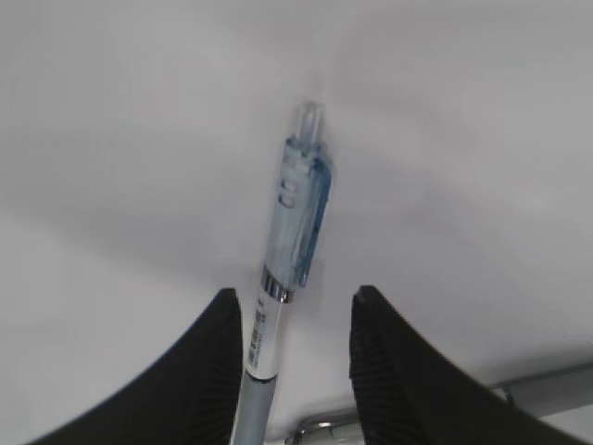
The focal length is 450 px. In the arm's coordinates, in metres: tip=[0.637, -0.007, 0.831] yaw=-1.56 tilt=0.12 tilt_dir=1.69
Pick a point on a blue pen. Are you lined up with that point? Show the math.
Blue pen: at (306, 175)
Where the gripper would land: (302, 248)
Gap right in the picture ≈ 0.000 m
Gap up in the picture ≈ 0.024 m
Picture right, in the arm's axes = (cos(yaw), sin(yaw)) = (cos(-1.56), sin(-1.56)) = (0.011, -1.000)
Picture up, in the arm's axes = (-sin(yaw), cos(yaw)) = (1.000, 0.011)
Move = gap right × picture right + gap up × picture up = 0.000 × (0.011, -1.000) + 0.024 × (1.000, 0.011) = (0.024, 0.000) m
Goal = tip + move = (0.637, -0.007) + (0.024, 0.000) = (0.661, -0.007) m
Length of the move = √(0.024² + 0.000²) = 0.024 m
Lined up (within 0.02 m)? 0.024 ≥ 0.02, so no
